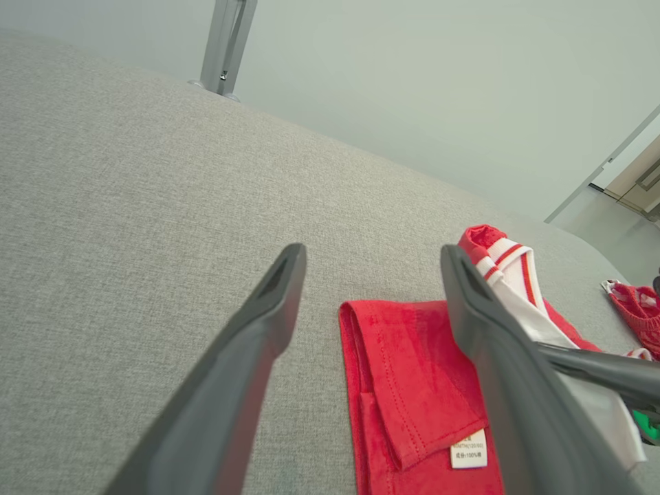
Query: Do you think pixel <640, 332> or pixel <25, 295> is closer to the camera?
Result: pixel <25, 295>
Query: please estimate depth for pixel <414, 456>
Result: 0.179m
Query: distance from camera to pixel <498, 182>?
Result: 0.858m
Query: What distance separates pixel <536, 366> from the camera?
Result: 0.062m
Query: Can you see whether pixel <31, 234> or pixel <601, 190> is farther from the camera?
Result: pixel <601, 190>
